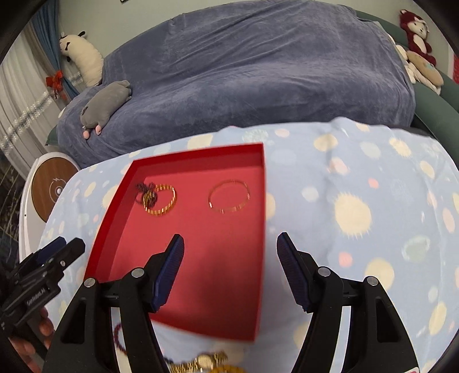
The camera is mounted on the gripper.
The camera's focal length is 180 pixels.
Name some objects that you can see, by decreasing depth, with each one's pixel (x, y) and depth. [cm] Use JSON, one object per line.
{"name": "gray plush toy", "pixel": [97, 113], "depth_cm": 77.4}
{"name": "thin gold bangle", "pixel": [148, 195], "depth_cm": 29.5}
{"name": "red box", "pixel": [216, 291], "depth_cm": 18.0}

